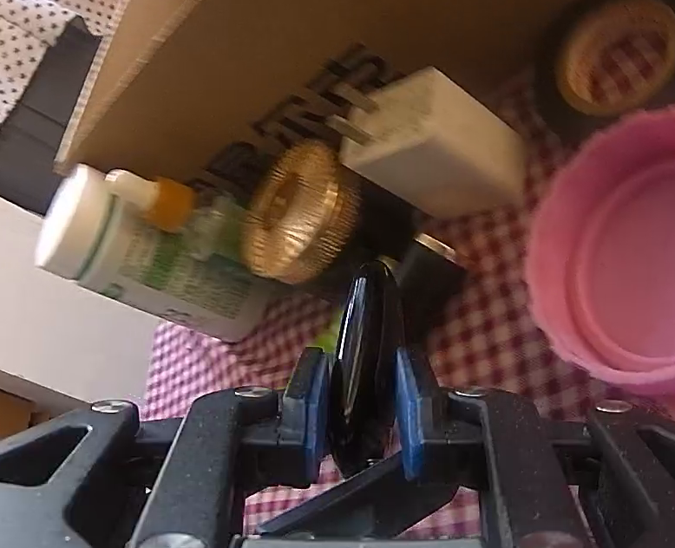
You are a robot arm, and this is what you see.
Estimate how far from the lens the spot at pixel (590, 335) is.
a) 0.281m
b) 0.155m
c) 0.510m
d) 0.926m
b)
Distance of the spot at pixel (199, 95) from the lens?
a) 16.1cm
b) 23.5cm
b)
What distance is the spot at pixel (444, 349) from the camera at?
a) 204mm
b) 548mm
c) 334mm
a)
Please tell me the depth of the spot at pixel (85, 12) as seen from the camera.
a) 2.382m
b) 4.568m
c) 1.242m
c)
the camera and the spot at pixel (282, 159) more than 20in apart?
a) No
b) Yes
a)
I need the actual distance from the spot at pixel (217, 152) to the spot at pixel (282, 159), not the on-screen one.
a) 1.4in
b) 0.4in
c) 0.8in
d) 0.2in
a)
